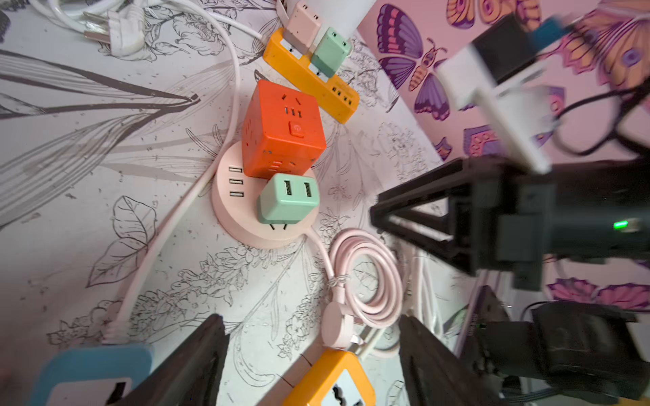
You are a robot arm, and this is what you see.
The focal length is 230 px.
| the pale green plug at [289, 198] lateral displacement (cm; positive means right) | -2.0 |
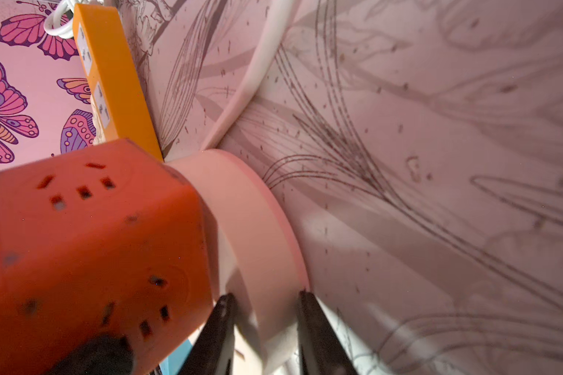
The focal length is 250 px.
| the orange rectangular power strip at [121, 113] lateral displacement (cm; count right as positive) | -12.9 |
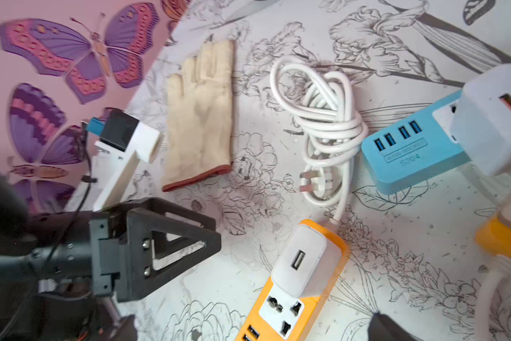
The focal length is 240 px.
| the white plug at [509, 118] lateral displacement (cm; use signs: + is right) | 15.3 |
